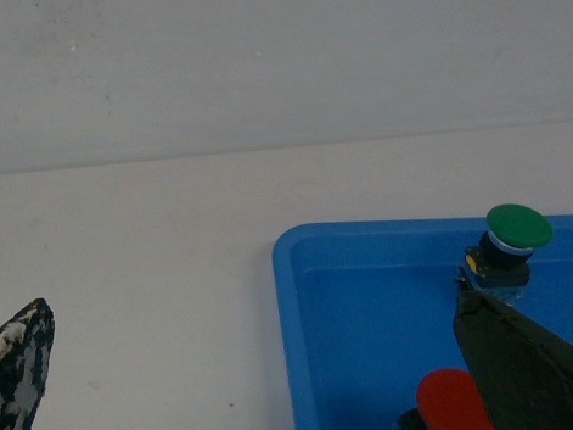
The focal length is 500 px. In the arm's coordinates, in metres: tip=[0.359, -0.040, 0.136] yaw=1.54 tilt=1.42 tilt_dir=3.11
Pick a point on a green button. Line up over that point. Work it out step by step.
Green button: pixel (516, 224)
Where the gripper would land: below the image
Gap right in the image ~ 0.180 m
Gap up in the image ~ 0.171 m
Image right, in the arm's axes = (cos(yaw), sin(yaw)) = (cos(1.54), sin(1.54)) = (0.031, 1.000)
Image up, in the arm's axes = (-sin(yaw), cos(yaw)) = (-1.000, 0.031)
Move = gap right * image right + gap up * image up = 0.180 * (0.031, 1.000) + 0.171 * (-1.000, 0.031) = (-0.165, 0.185) m
Target = tip + move = (0.359, -0.040) + (-0.165, 0.185) = (0.194, 0.145) m
Length of the move = sqrt((-0.165)**2 + 0.185**2) = 0.248 m
Already lined up (within 0.02 m)? 0.248 >= 0.02, so no
